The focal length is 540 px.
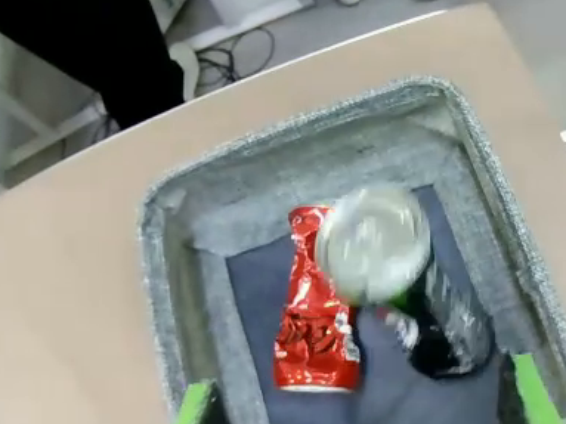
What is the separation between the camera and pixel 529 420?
0.353 ft

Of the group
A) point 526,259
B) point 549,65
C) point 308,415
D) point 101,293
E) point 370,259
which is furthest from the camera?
point 549,65

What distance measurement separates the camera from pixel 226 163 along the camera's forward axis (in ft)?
1.149

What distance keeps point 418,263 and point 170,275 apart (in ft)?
0.608

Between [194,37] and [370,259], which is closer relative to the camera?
[370,259]

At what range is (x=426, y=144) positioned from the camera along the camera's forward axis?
1.184 feet

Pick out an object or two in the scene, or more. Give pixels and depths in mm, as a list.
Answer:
- dark can (402, 272): 212 mm
- red can (314, 310): 327 mm
- basket (483, 164): 300 mm

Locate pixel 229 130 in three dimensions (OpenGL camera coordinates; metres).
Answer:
(-0.045, 0.068, -0.443)

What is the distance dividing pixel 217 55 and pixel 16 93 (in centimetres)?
82.1

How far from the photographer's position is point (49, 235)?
470mm

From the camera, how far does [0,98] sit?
1.444m

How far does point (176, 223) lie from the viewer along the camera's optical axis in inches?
14.58

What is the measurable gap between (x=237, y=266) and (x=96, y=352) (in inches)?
5.63

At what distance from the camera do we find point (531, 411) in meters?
0.110

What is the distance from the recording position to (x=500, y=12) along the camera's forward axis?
137.8cm

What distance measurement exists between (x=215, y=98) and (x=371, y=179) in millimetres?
166

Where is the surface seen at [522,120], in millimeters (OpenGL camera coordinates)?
(178, 71, -372)

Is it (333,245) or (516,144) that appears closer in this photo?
(333,245)
